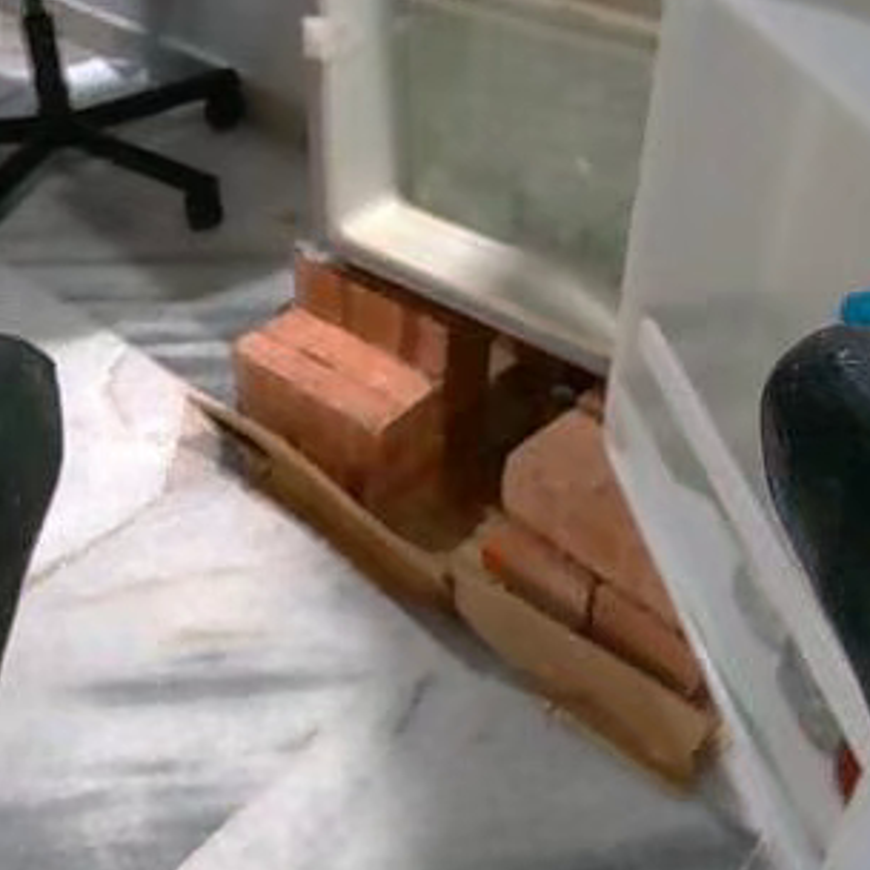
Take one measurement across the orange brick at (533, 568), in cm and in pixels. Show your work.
Physical size ≈ 10.7 cm
Edge pixels: (484, 536), (591, 607)
Size in the image = √((591 - 484)² + (607 - 536)²) = 128 px
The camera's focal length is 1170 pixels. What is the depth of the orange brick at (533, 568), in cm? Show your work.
Depth = focal length · physical size / size in the image = 1170 · 10.7 / 128 = 97.8 cm
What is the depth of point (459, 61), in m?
1.031
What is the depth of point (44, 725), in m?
0.975
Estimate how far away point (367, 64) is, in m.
1.054
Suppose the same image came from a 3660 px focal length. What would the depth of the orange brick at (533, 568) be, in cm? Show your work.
Depth = focal length · physical size / size in the image = 3660 · 10.7 / 128 = 306.0 cm
